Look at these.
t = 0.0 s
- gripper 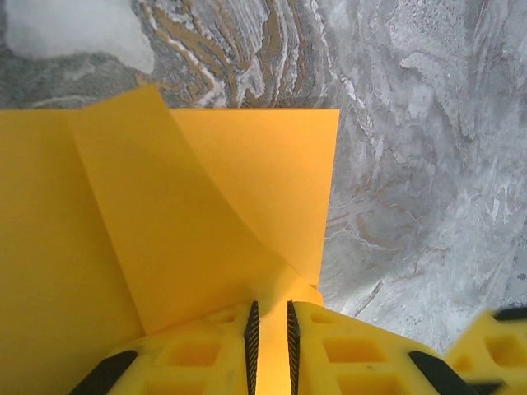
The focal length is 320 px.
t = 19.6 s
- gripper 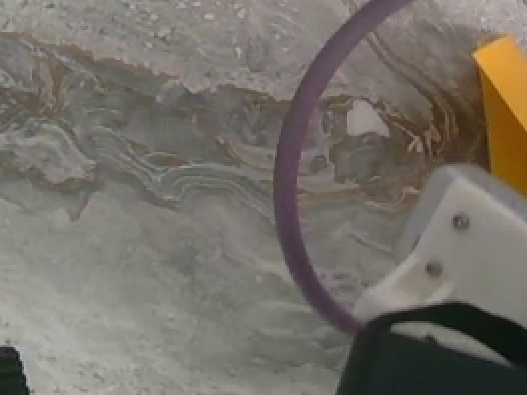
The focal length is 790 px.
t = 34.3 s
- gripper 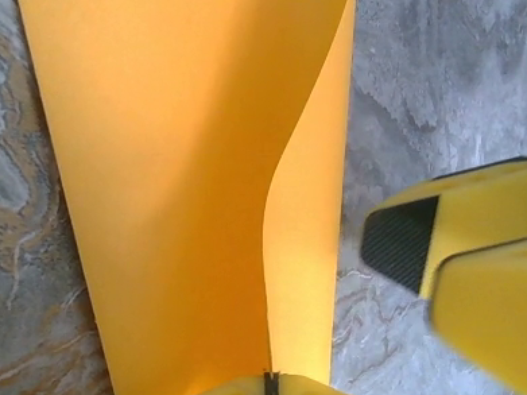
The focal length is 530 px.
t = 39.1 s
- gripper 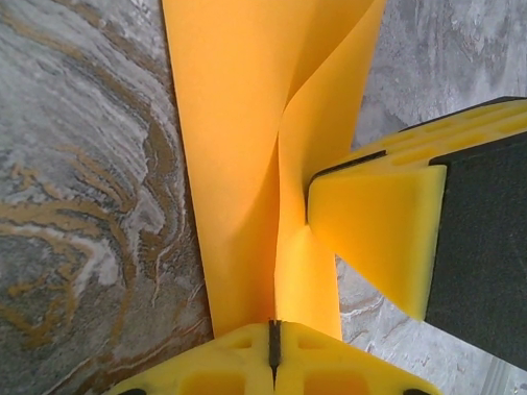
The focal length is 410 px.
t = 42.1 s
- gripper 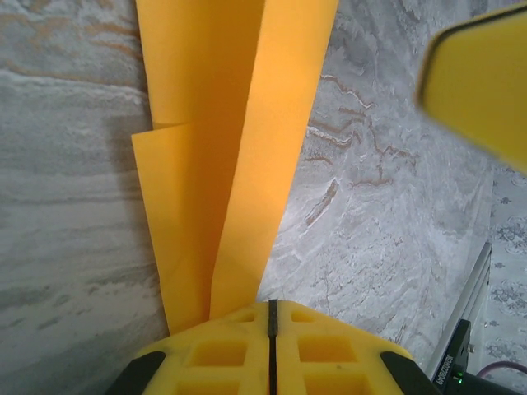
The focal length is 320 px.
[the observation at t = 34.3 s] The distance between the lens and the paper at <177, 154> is 9.3 centimeters.
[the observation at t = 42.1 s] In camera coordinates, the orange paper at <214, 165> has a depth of 7.0 centimeters.
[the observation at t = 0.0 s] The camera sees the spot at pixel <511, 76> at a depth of 23.8 centimeters.
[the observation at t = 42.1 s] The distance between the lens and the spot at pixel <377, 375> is 5.5 centimeters.
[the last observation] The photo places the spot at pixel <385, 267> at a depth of 17.7 centimeters.
